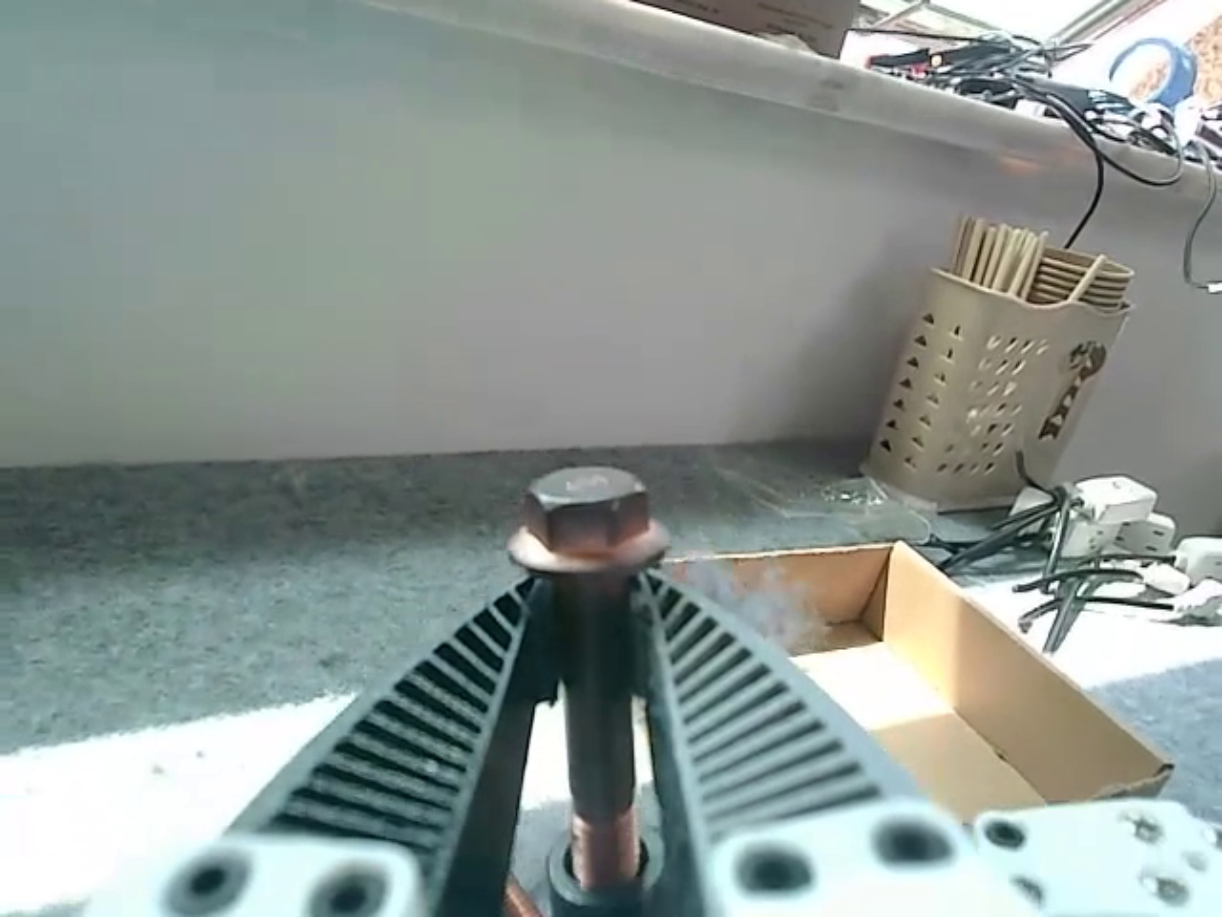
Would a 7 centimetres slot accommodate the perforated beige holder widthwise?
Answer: No.
